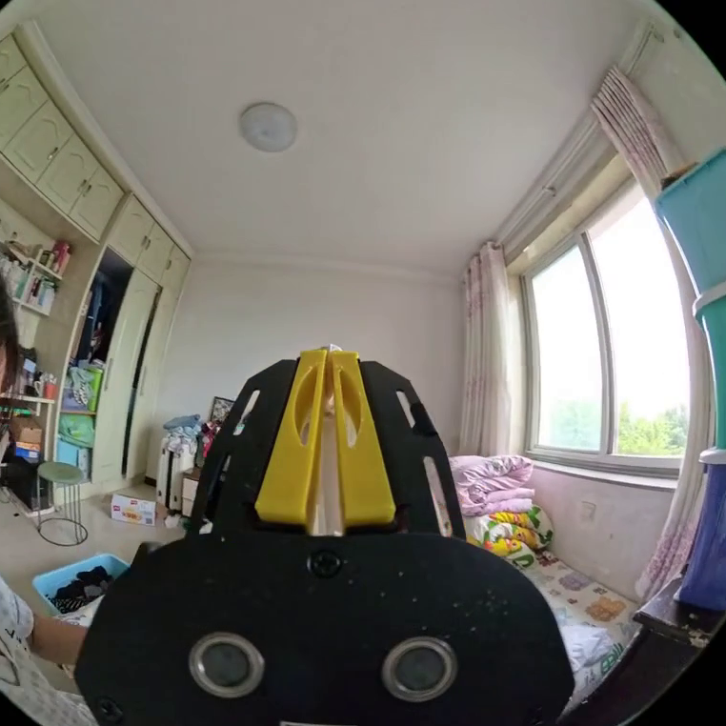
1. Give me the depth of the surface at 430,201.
Around 2.37 m
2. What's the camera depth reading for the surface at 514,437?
Around 2.45 m
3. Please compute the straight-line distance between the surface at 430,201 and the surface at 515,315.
Around 1.54 m
